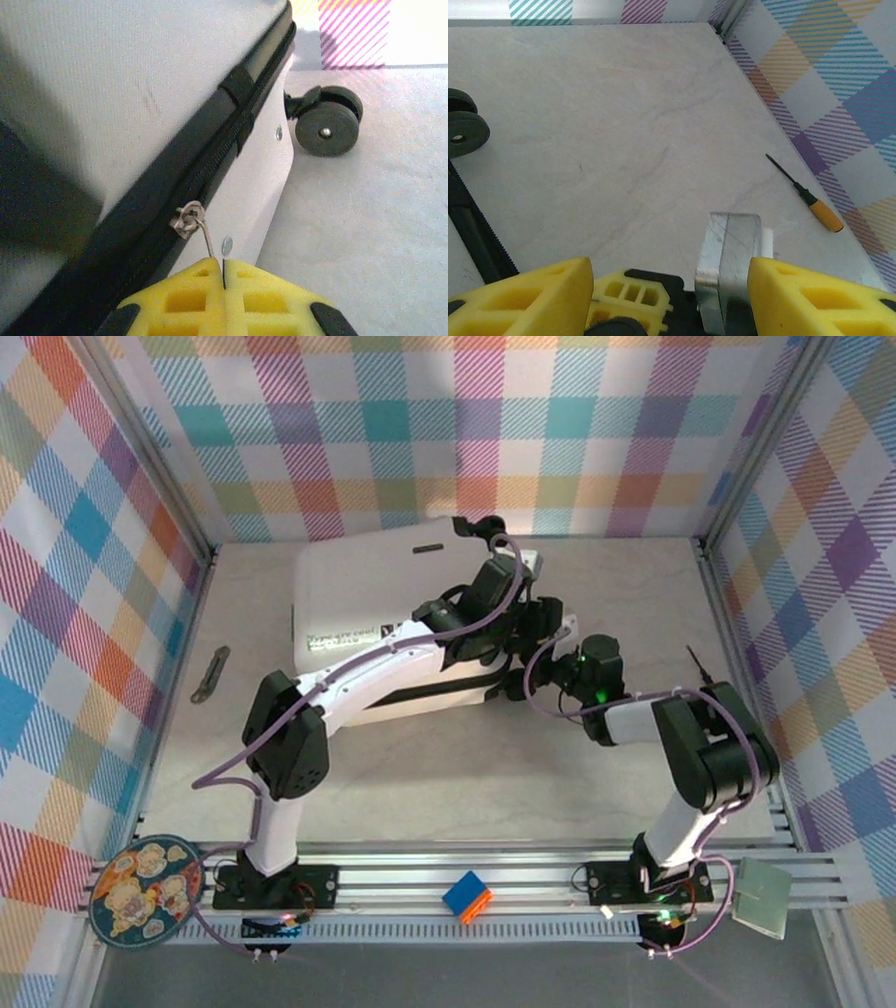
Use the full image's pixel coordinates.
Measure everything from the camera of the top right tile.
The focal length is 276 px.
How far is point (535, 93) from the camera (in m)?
0.351
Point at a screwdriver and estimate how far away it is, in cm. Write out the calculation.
Position in the image: (822, 212)
Endpoints: (769, 160), (840, 231)
Apparent size = √((840 - 769)² + (231 - 160)²) = 100 px
Physical size ≈ 15.0 cm
Distance from the camera = focal length × physical size / apparent size = 276 × 15.0 / 100 = 41.4 cm
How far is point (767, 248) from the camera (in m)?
0.108
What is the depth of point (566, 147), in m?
0.335
